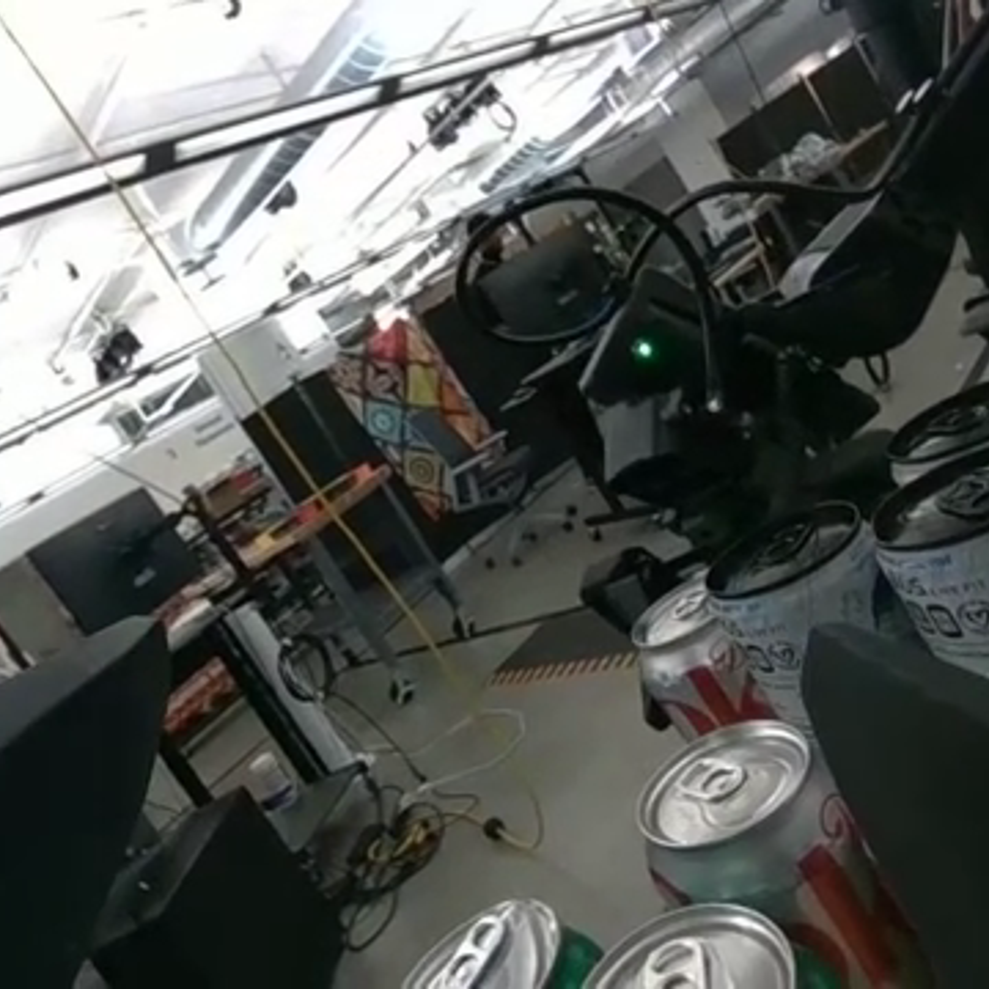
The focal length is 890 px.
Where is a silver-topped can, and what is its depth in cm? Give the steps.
Location: (515, 949)
Edge pixels: (435, 945), (597, 945)
Span in the image = 597 − 435 = 162 px
Actual span ≈ 4.5 cm
Depth = focal length × actual span ÷ span in the image = 890 × 4.5 ÷ 162 = 24.7 cm
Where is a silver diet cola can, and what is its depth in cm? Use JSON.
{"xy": [795, 578], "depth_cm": 26.8}
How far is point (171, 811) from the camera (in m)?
3.080
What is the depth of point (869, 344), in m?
0.425
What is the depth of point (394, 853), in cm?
286.3
